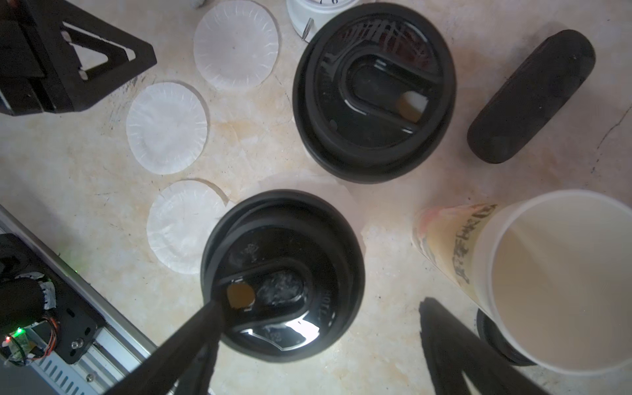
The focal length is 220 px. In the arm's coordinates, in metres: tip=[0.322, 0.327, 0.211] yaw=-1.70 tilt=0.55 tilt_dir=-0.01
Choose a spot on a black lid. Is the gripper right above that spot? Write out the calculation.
Black lid: pixel (283, 274)
Spot straight below the gripper: (321, 306)
Error right in the image ≈ -0.019 m
Error up in the image ≈ 0.015 m
Image right, in the arm's axes = (cos(yaw), sin(yaw)) = (cos(-1.70), sin(-1.70)) = (-0.129, -0.992)
Image up, in the arm's axes = (-sin(yaw), cos(yaw)) = (0.992, -0.129)
Move = error right × image right + error up × image up = -0.019 × (-0.129, -0.992) + 0.015 × (0.992, -0.129) = (0.017, 0.017) m
New position = tip + move = (0.322, 0.327) + (0.017, 0.017) = (0.339, 0.344) m
Distance to move = √(0.017² + 0.017²) = 0.024 m
Lined up (within 0.02 m)? 0.024 ≥ 0.02, so no
